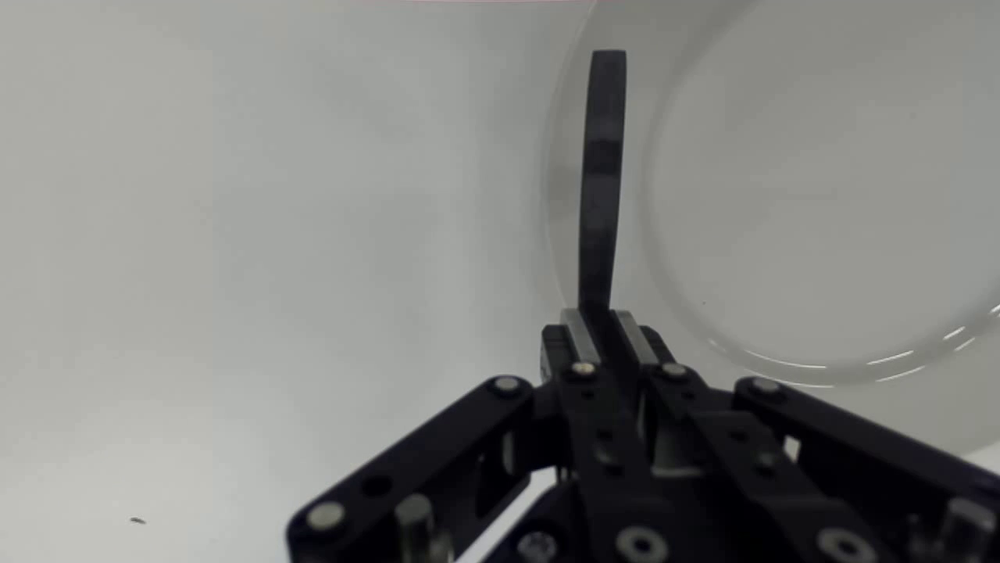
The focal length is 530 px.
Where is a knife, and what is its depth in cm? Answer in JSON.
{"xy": [601, 179], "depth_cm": 15.9}
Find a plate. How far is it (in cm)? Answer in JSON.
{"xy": [820, 179], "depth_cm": 21.3}
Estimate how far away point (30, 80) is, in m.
0.223
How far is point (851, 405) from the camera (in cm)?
23.1
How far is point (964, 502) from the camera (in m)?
0.086
